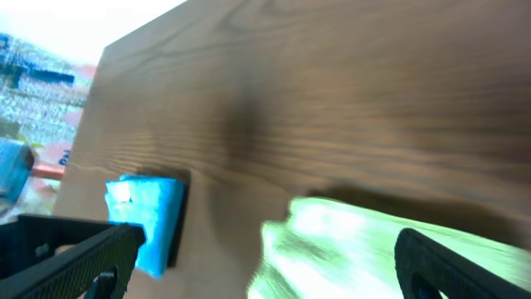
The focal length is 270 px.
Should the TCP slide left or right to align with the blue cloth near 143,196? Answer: left
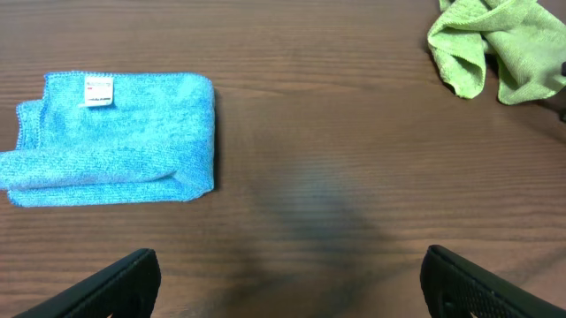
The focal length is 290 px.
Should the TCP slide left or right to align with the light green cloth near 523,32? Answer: right
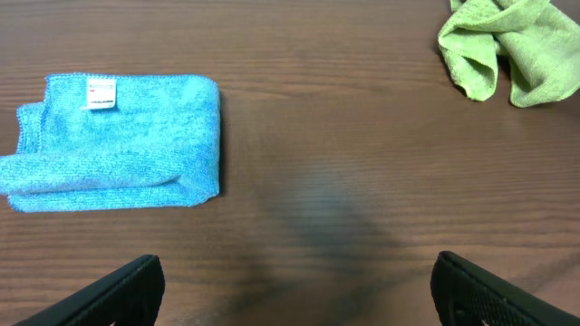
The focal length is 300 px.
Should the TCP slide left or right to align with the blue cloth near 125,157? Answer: left
